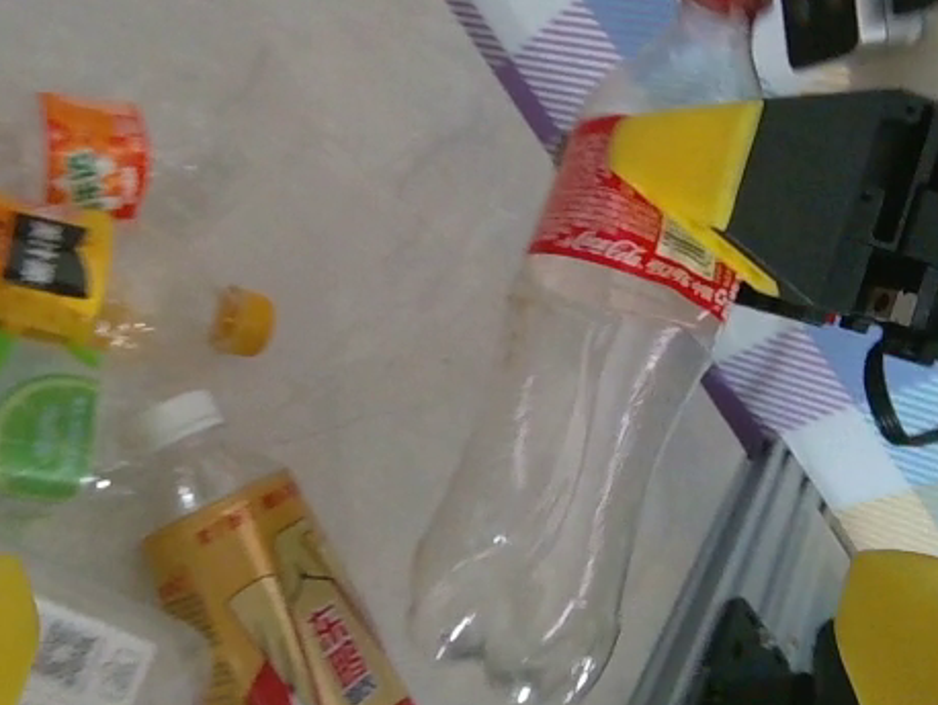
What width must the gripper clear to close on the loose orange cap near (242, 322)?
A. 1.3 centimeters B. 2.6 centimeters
B
